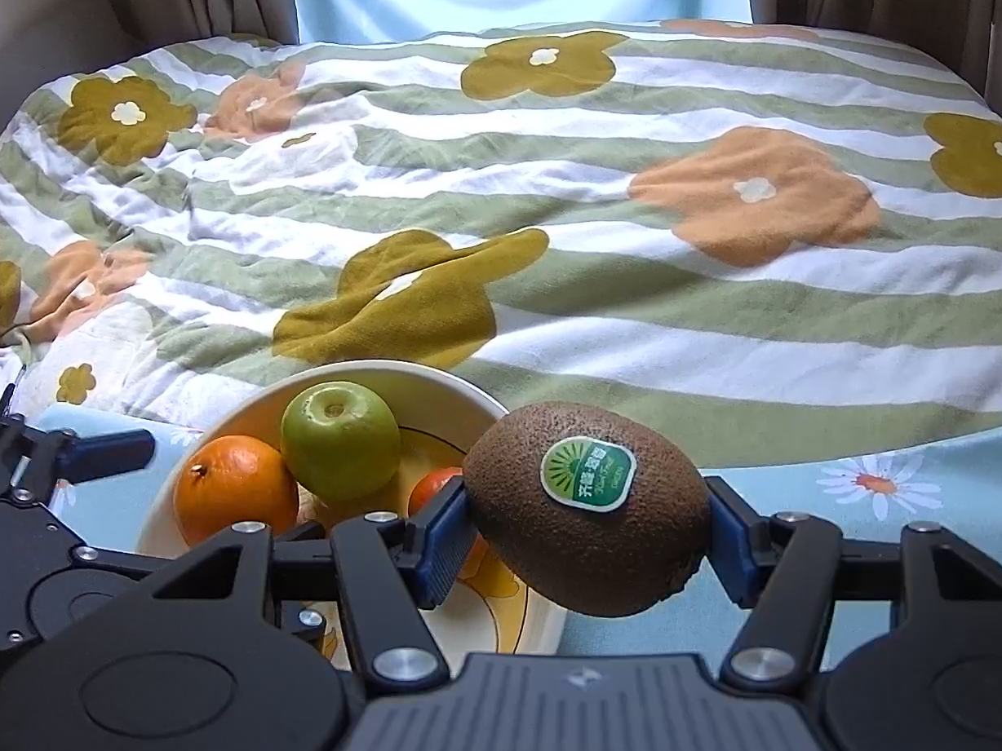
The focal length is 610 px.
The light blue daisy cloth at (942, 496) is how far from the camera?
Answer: 24.0 centimeters
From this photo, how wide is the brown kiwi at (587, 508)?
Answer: 5.3 centimeters
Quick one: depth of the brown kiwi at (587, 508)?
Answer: 11.4 centimeters
